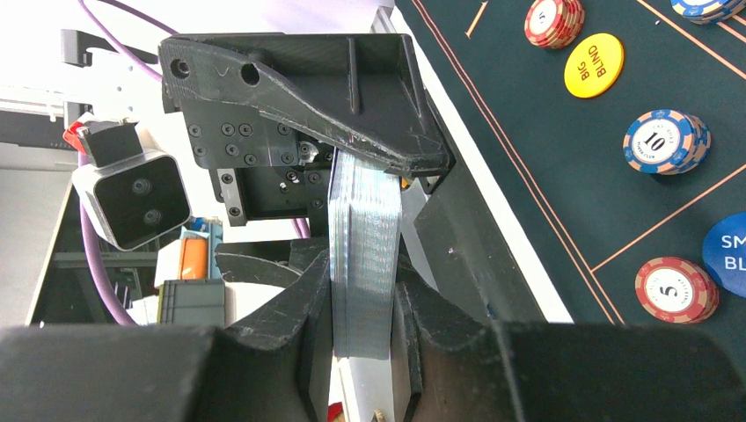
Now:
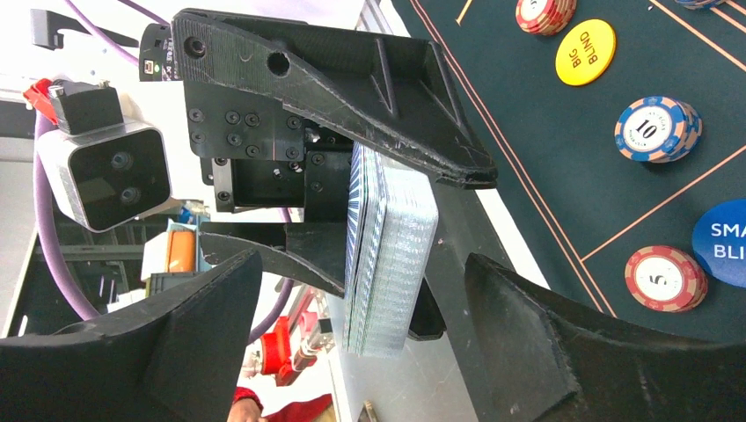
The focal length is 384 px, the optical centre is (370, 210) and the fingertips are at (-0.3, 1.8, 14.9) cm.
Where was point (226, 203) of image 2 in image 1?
[237, 218]
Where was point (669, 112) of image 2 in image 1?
[677, 125]
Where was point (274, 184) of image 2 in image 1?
[281, 197]
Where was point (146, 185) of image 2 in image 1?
[166, 207]
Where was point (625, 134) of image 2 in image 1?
[633, 147]
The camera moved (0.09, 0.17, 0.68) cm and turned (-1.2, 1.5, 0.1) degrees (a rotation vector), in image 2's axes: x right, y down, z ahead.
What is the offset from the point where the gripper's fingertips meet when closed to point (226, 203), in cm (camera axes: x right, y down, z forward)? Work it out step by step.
Match in image 1: (237, 218)
Lens distortion: small
Without the rotation = (237, 218) rotated by (1.2, -1.5, -0.1) degrees = (226, 210)
Shift in y = 210 - 203 = 7 px, too small to triangulate
Estimated depth: about 19.5 cm
Right of the camera = (x - centre x) * depth / focal length = (226 - 370) * 19.5 / 384 = -7.3 cm
Down from the camera = (y - centre y) * depth / focal length = (203 - 210) * 19.5 / 384 = -0.4 cm
Offset = (right, down, depth) - fingertips = (-7.3, -0.4, 19.5) - (-0.3, 1.8, 14.9) = (-7.0, -2.2, 4.6) cm
Between the fingers? no
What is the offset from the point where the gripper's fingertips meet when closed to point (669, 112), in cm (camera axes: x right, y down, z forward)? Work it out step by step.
Match in image 1: (677, 125)
Lens distortion: small
Without the rotation = (677, 125) rotated by (1.2, -1.5, -0.1) degrees = (662, 118)
Shift in x = 662 - 669 = -7 px, too small to triangulate
Estimated depth: about 22.4 cm
Right of the camera: about 17.8 cm
Down from the camera: about -5.8 cm
Offset = (right, down, depth) - fingertips = (17.8, -5.8, 22.4) - (-0.3, 1.8, 14.9) = (18.1, -7.6, 7.5) cm
Between the fingers? no
